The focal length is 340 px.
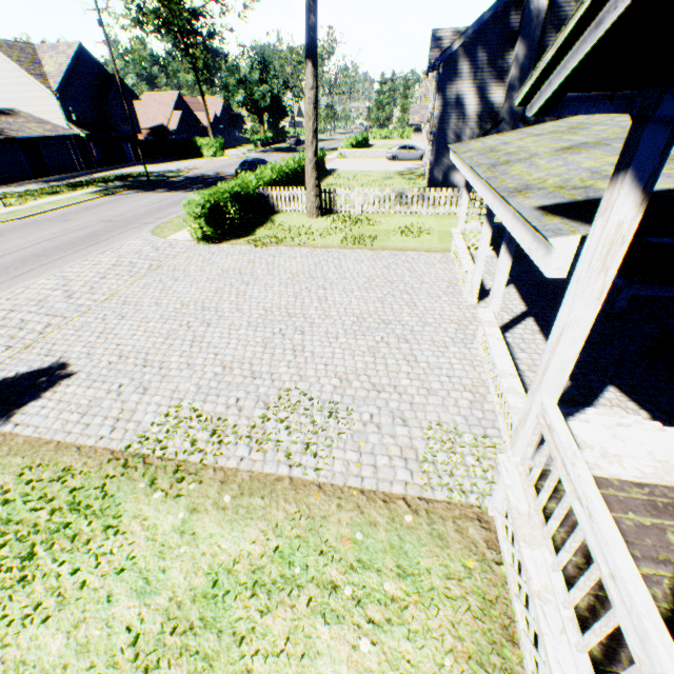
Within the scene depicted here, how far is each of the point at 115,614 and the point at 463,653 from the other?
11.9 feet

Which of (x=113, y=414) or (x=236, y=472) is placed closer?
(x=236, y=472)

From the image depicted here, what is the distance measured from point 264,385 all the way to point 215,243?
32.2 ft

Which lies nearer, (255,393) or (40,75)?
(255,393)

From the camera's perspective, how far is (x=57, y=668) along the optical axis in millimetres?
3270

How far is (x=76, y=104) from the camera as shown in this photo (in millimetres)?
35000

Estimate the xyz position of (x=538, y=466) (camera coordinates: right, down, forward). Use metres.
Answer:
(1.98, 1.26, 3.30)

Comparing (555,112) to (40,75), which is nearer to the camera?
(555,112)

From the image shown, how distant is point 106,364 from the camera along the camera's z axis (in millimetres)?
7336

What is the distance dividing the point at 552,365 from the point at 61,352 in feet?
31.4

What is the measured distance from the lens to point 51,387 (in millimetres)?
6762

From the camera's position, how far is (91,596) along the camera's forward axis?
148 inches

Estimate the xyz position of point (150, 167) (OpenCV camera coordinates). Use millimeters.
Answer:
(-20957, -18950, 37781)

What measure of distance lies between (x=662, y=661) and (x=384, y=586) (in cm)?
257

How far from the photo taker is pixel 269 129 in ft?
227

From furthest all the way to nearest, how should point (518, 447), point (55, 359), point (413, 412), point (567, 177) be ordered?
point (55, 359) > point (413, 412) > point (567, 177) > point (518, 447)

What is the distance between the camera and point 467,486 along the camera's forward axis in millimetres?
4754

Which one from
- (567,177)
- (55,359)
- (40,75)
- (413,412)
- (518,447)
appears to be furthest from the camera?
(40,75)

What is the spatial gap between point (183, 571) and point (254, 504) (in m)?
1.04

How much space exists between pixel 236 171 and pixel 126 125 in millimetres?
28652

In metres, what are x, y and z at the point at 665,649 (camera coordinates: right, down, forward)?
(1.68, 1.60, 1.73)

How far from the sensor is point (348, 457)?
17.1 ft

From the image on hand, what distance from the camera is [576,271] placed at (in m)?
2.72
